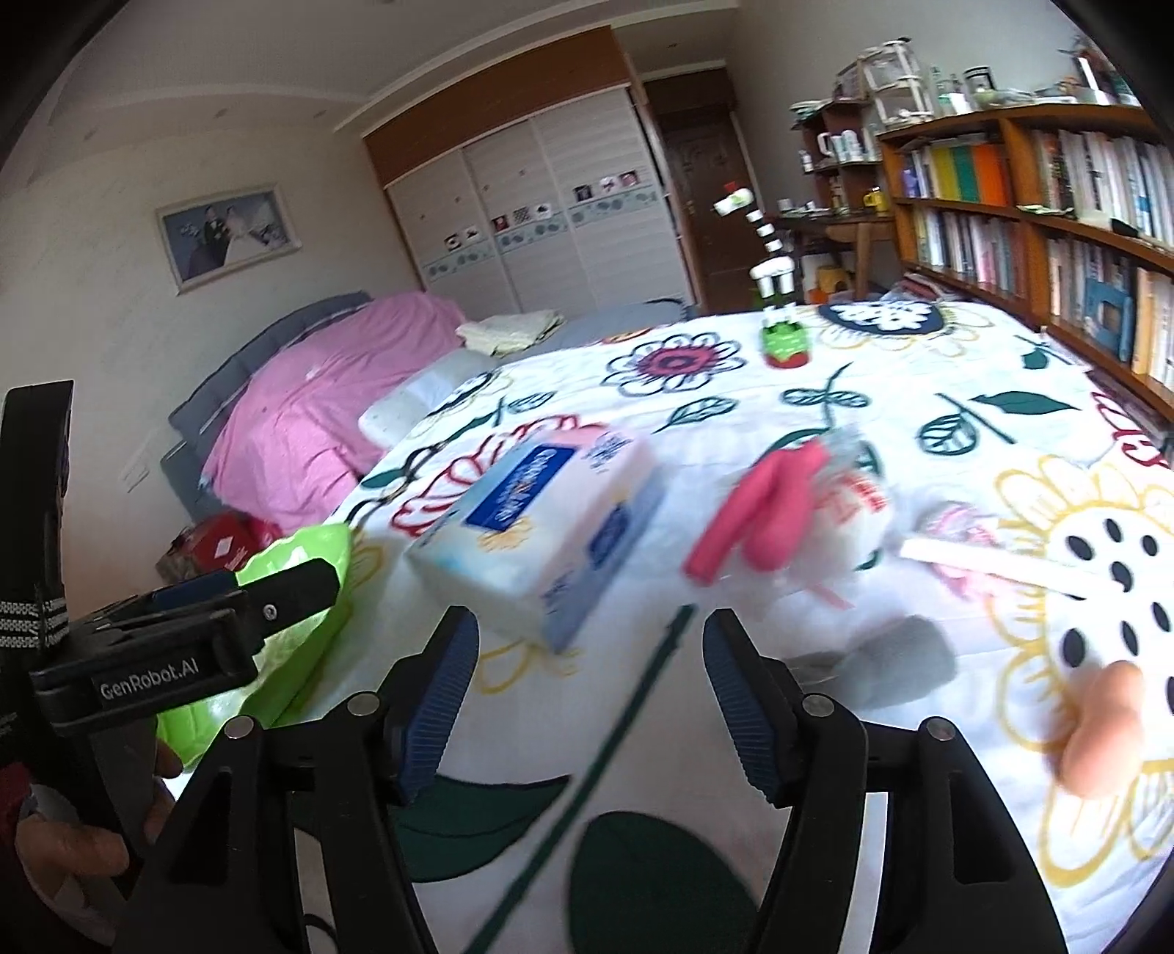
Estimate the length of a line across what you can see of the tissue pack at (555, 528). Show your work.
Real size ≈ 9.2 cm
Edge pixels: (480, 479), (617, 568)
Size in the image = √((617 - 480)² + (568 - 479)²) = 163 px
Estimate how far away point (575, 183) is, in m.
2.956
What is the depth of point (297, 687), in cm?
21.0
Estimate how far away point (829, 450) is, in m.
0.200
